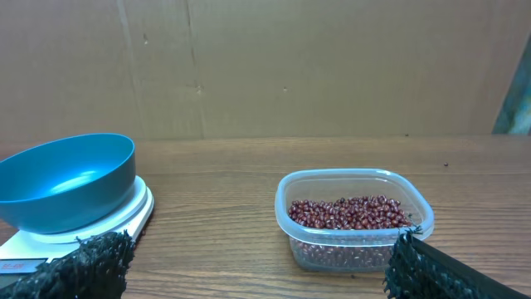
How far does the TCP still need to travel forward to reach the level of the white scale at (30, 249)?
0.161 metres
Can you confirm the white scale at (30, 249) lies to the right of the end effector?
No
Going 0.5 metres along the direction the fingers point: short of the blue bowl at (67, 179) still?
No
Looking at the image, is the blue bowl at (67, 179) situated on the gripper's left or right?
Left
